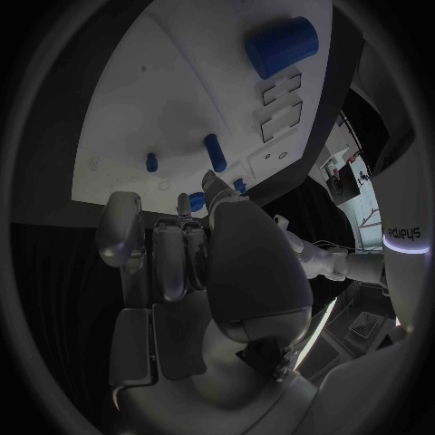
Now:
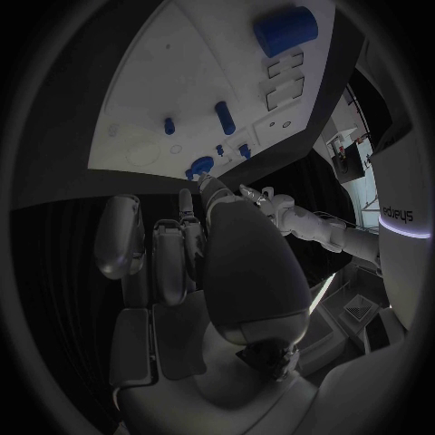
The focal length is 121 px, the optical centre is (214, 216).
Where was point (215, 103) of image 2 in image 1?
[203, 137]
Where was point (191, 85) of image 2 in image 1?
[174, 116]
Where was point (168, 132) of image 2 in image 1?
[149, 169]
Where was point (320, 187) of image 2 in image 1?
[316, 212]
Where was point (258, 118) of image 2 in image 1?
[253, 150]
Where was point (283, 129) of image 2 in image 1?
[279, 160]
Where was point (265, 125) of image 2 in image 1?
[260, 158]
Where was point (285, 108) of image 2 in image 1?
[281, 138]
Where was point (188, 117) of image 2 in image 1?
[174, 152]
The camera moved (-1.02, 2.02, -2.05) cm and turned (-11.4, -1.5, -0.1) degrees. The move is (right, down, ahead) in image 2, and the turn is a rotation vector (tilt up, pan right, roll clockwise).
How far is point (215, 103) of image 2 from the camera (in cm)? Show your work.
Same point in image 1: (203, 137)
Lens distortion: too large to triangulate
Estimated depth ≈ 13.6 cm
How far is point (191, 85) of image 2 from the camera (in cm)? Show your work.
Same point in image 1: (174, 116)
Lens distortion: too large to triangulate
Estimated depth ≈ 10.1 cm
